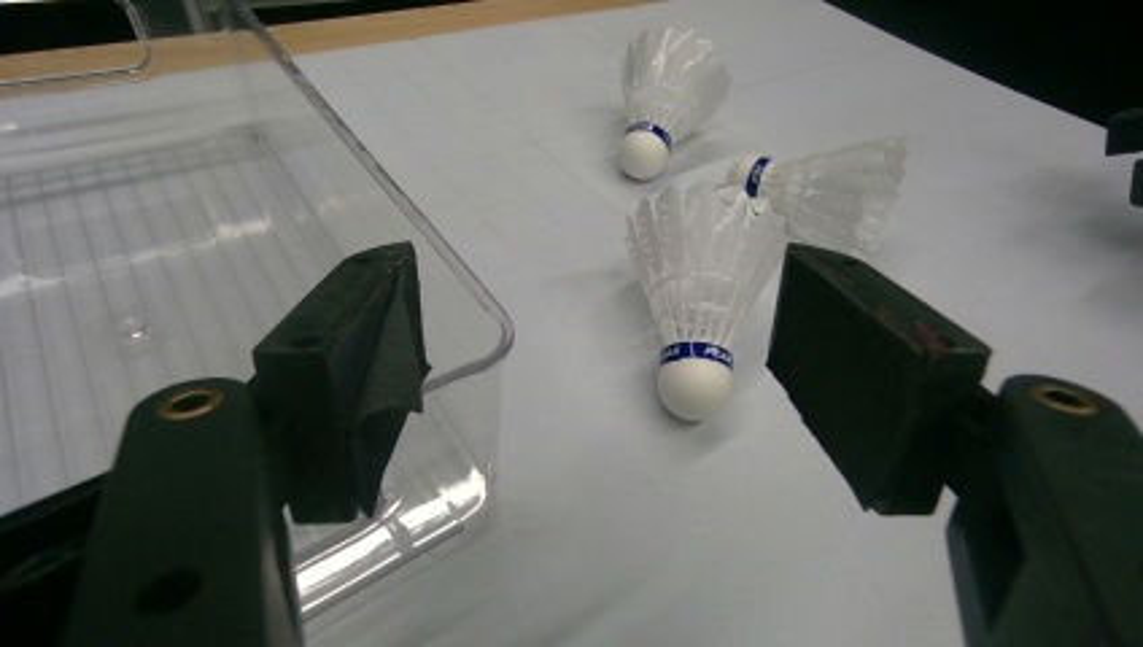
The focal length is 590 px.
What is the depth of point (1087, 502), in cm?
5.7
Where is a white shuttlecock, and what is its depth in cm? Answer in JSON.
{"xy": [704, 233], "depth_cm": 30.3}
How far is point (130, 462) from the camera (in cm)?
6.1
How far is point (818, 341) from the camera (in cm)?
9.8
